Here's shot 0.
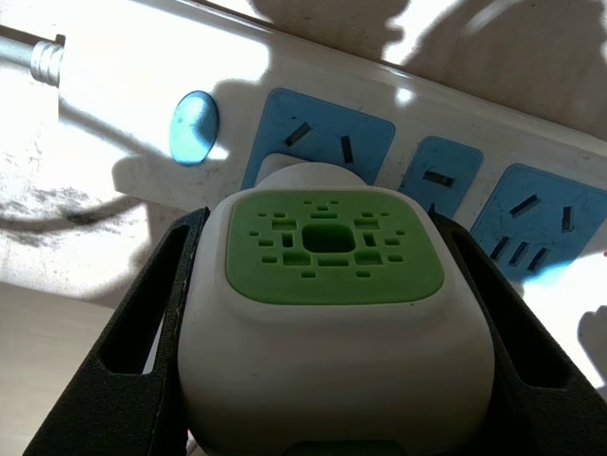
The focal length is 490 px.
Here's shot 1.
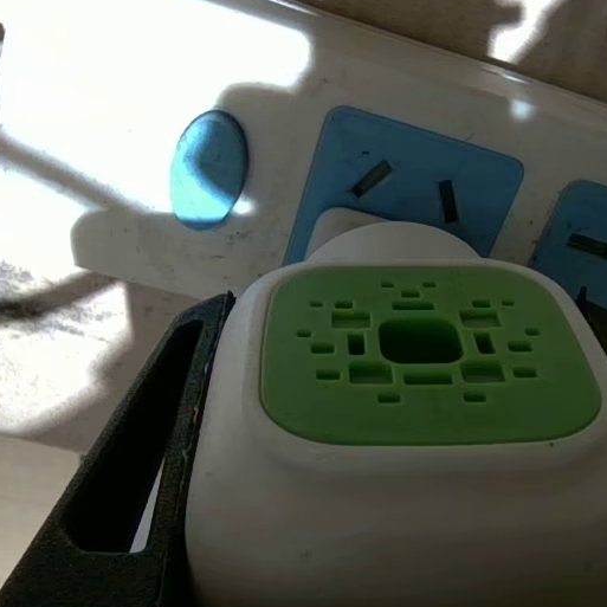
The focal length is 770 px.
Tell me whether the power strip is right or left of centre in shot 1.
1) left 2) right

1

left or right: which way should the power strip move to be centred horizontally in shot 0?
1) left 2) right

1

